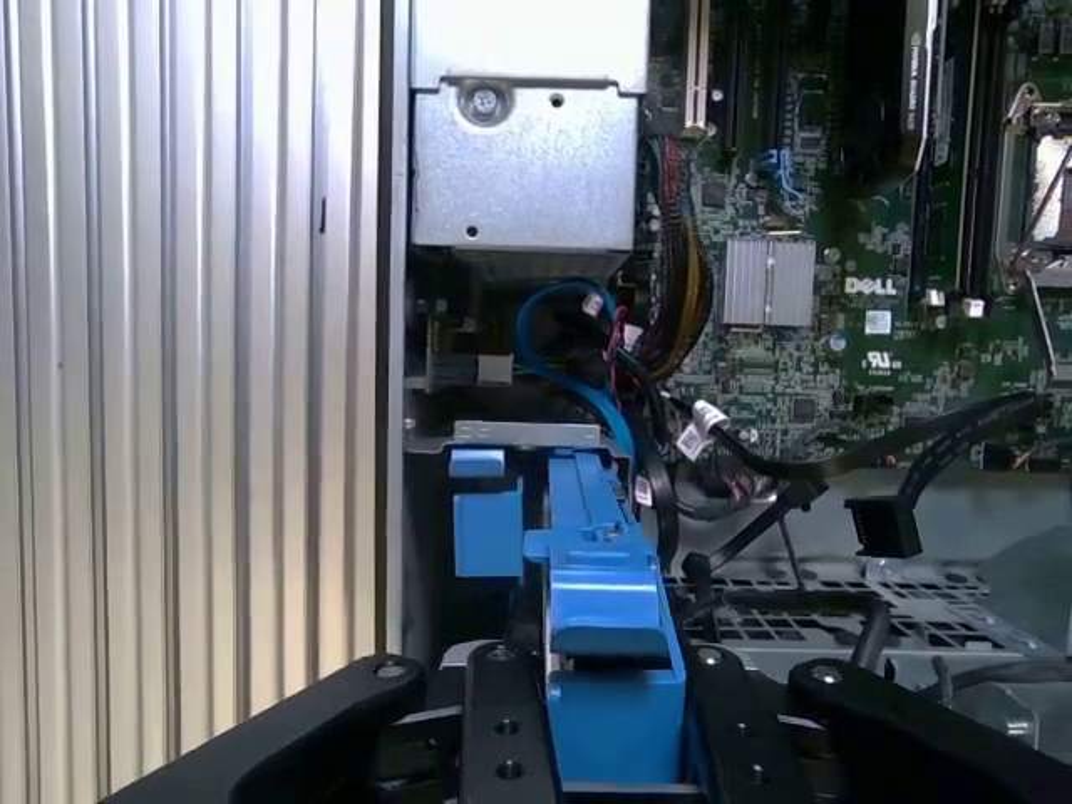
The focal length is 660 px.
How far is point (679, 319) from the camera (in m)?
0.261
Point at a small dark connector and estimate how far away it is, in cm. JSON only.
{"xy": [888, 531], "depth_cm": 15.2}
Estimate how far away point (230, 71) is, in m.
0.341
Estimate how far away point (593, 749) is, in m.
0.101
